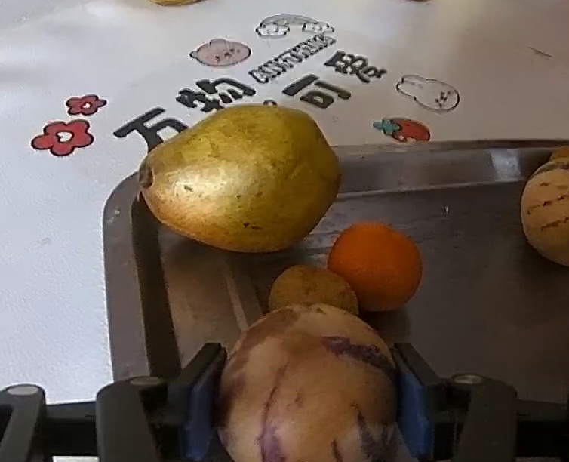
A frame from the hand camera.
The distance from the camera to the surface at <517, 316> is 209 millimetres.
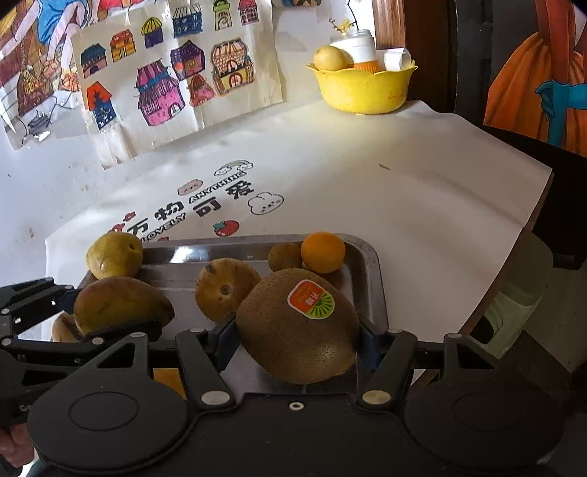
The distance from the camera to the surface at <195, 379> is 63 millimetres.
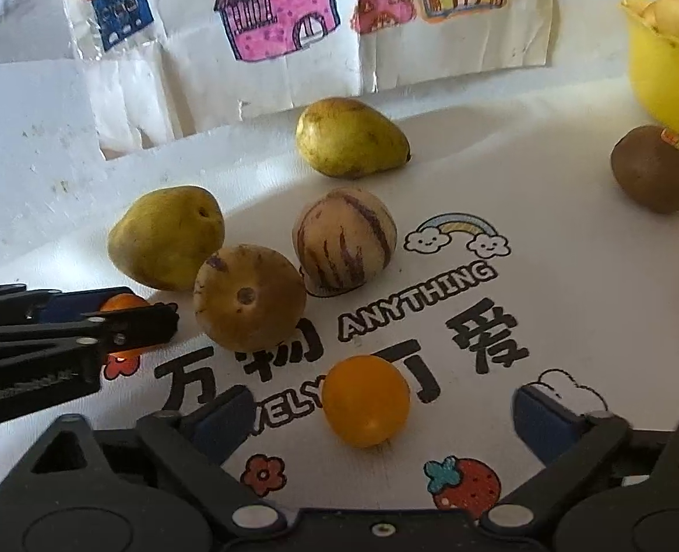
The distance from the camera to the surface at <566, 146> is 285 millimetres.
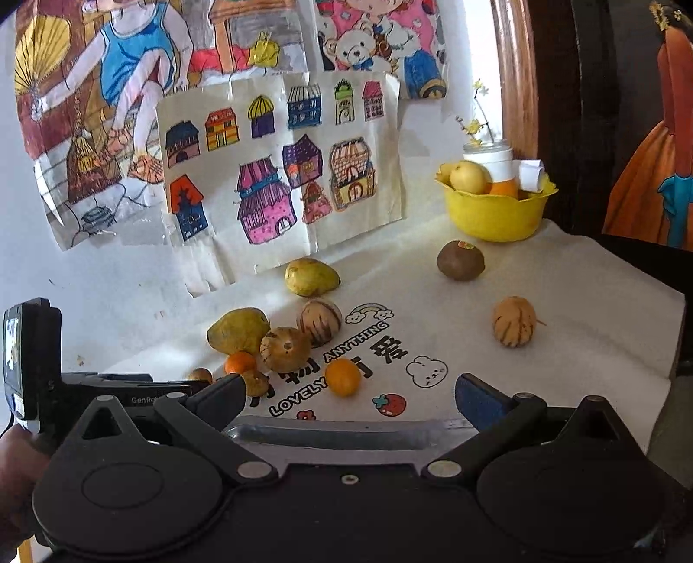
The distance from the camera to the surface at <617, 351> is 272 millimetres.
